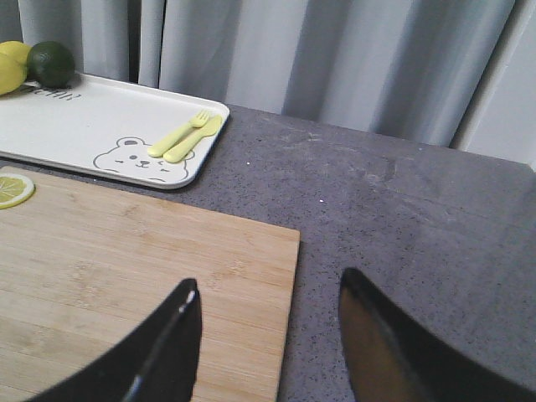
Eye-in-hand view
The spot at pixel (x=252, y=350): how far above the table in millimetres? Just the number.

16

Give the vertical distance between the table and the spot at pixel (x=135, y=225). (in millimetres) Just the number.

17

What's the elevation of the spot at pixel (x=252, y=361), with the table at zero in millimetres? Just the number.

17

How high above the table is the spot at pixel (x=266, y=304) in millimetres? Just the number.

17

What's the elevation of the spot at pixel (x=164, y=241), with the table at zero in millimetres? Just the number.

16

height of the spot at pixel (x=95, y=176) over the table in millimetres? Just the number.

0

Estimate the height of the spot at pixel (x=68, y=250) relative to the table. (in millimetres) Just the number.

16

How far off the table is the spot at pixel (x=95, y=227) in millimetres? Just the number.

16

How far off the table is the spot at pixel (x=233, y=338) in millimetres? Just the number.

17

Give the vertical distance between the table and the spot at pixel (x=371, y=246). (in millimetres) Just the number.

0

